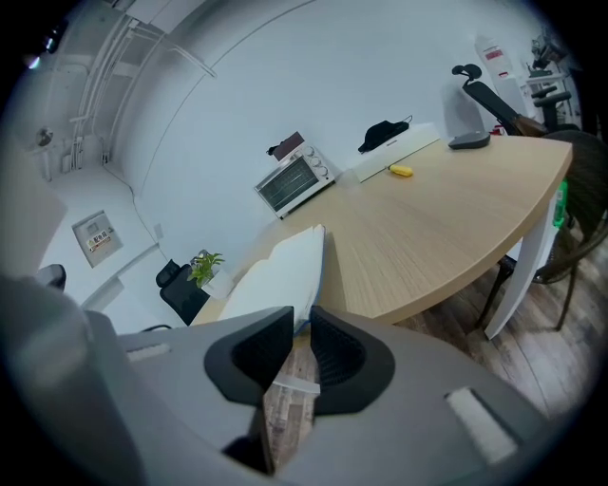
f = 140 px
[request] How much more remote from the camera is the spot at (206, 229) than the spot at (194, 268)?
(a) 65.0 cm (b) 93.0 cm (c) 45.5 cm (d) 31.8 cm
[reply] (b) 93.0 cm
